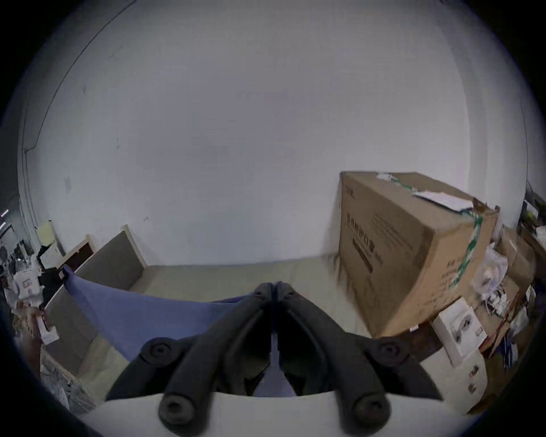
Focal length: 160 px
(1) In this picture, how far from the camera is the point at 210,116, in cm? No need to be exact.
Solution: 65 centimetres.
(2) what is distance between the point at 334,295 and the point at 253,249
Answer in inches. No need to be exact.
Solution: 21 inches.
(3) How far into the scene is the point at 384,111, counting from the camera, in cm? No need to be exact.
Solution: 60 centimetres.
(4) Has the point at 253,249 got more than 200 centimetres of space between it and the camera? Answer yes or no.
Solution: No.
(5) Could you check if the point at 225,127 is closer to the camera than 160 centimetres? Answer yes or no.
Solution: Yes.
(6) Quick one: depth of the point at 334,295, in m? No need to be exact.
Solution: 0.68 metres.
